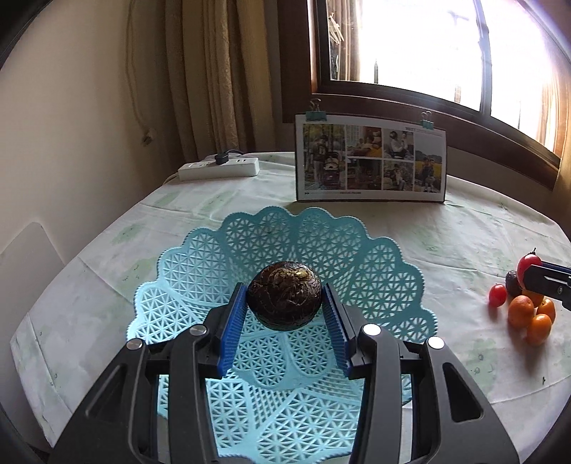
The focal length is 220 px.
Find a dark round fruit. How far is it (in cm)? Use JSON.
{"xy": [284, 295], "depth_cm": 10.9}
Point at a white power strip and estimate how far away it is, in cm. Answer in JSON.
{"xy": [236, 166], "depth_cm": 44.5}
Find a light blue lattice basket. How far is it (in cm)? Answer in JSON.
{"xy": [284, 405], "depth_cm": 11.7}
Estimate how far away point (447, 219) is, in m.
0.298
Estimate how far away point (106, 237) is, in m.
0.298
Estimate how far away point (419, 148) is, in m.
0.316
